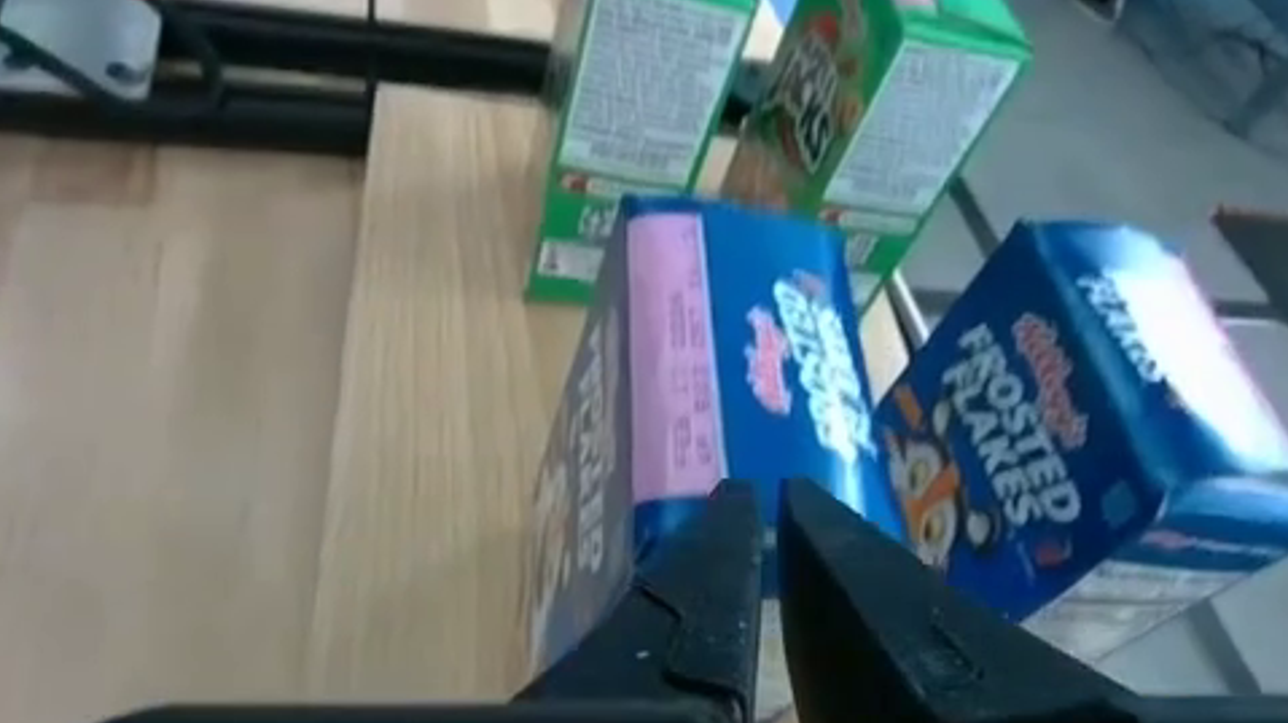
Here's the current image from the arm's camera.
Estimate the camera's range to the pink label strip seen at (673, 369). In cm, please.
About 13.3 cm from the camera.
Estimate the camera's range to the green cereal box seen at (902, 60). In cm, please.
About 23.4 cm from the camera.
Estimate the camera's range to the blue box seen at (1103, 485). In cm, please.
About 16.2 cm from the camera.
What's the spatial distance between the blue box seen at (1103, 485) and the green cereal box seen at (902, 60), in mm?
Roughly 128 mm in a straight line.
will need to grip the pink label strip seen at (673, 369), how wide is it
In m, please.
0.013 m, roughly.
